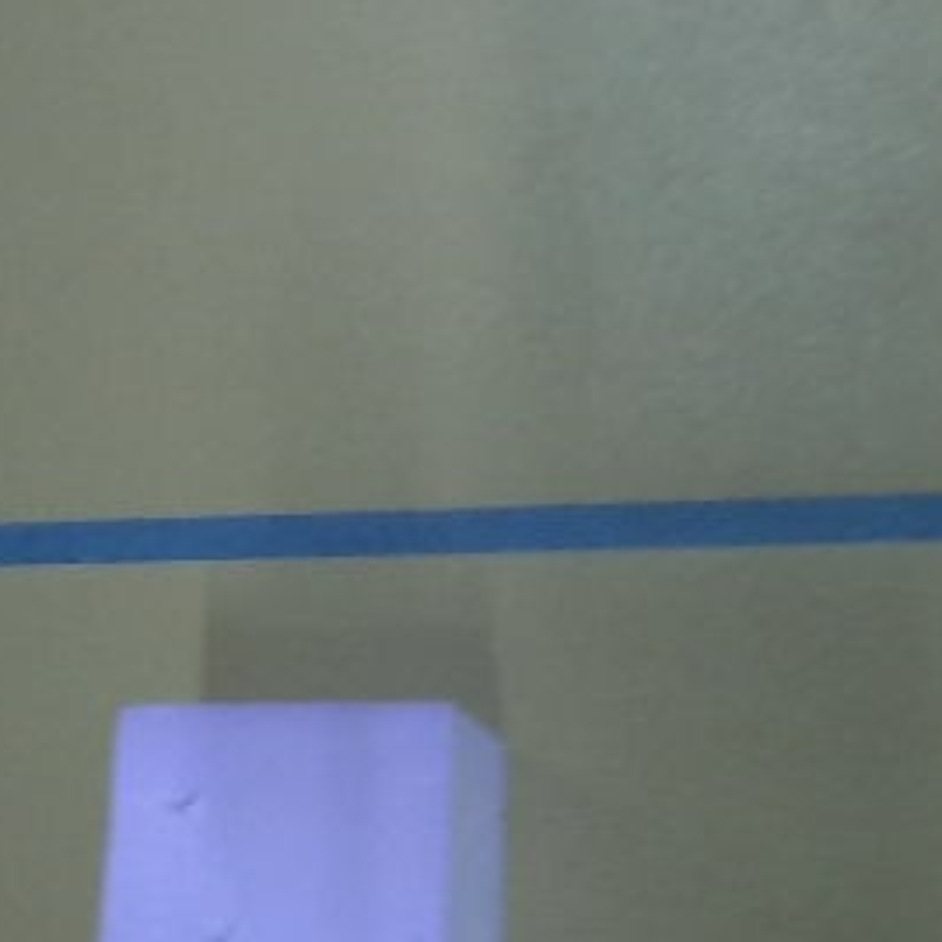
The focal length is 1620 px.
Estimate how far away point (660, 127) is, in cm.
36.2
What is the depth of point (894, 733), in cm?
32.4
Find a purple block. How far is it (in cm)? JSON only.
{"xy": [306, 852], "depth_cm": 27.8}
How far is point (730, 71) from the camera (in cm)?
36.2
